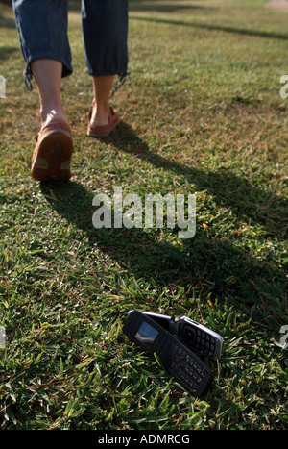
(1) Compare the depth of the spot at pixel 78,279 and the phone keypad located at 188,369. Which is farther?
Solution: spot at pixel 78,279
(2) What is the depth value of the phone screen? Use centimetres. Leave out the unit.
Solution: 72.8
(3) Say which is more distant from the camera: the mobile phone located at 191,334 or the spot at pixel 260,173.
Solution: spot at pixel 260,173
